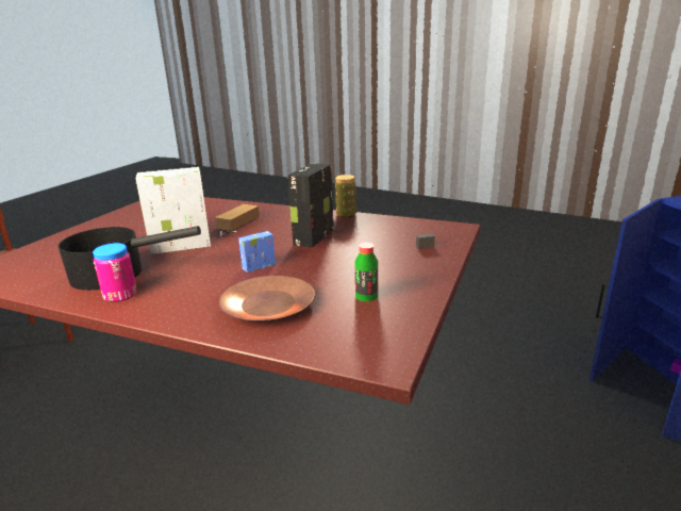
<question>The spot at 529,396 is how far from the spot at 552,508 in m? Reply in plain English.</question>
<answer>They're about 0.57 m apart.</answer>
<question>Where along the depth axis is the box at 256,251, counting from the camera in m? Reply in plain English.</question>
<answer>It's roughly 1.20 m from the lens.</answer>
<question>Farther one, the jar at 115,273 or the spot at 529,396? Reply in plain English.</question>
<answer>That's the spot at 529,396.</answer>
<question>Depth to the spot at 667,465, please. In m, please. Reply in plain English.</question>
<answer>Close to 1.78 m.</answer>
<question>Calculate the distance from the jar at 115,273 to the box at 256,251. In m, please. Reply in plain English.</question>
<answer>0.32 m</answer>
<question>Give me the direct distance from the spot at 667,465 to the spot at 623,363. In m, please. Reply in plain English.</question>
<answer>Roughly 0.63 m.</answer>
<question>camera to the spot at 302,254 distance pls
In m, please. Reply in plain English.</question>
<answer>The spot at 302,254 sits about 1.30 m away.</answer>
